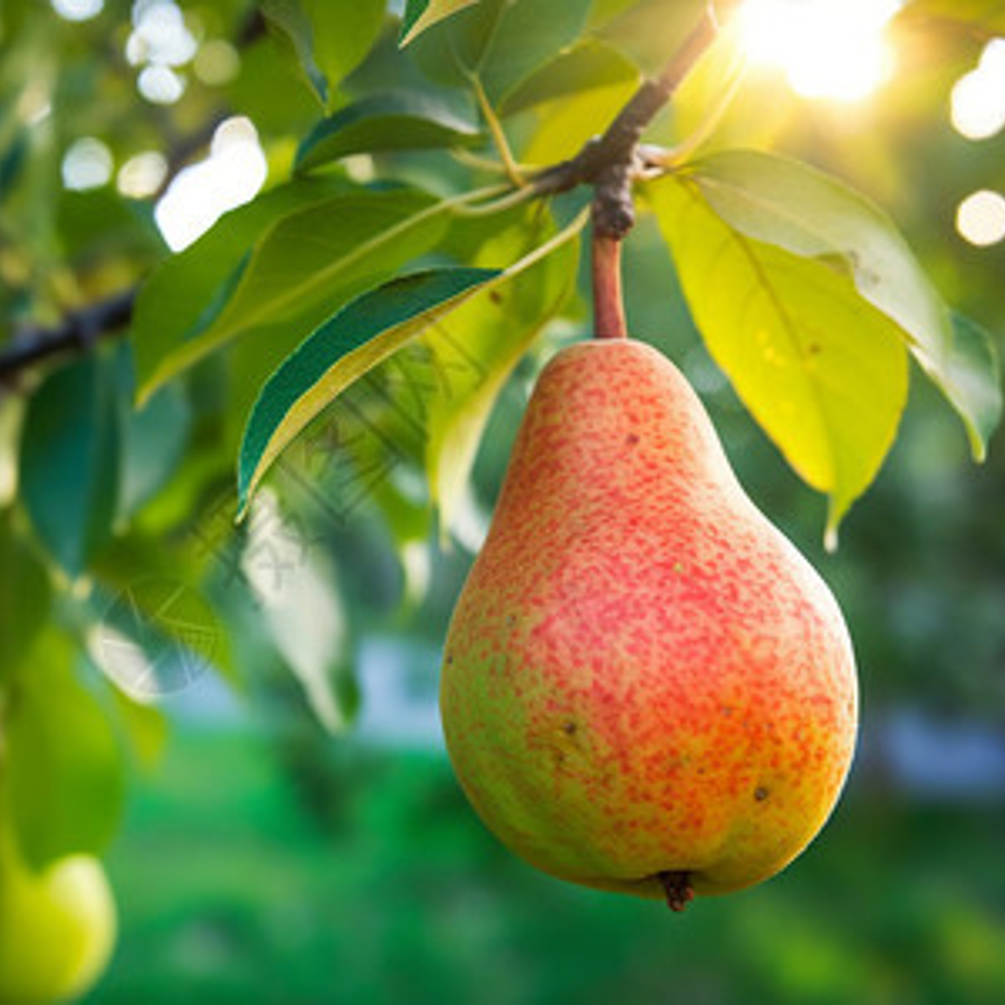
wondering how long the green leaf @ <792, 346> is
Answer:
2.7 inches
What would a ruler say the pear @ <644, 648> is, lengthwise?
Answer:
3.6 inches
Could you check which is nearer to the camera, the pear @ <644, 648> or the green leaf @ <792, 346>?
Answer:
the pear
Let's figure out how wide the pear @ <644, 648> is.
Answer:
2.6 inches
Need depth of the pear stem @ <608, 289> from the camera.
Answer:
16.0 inches
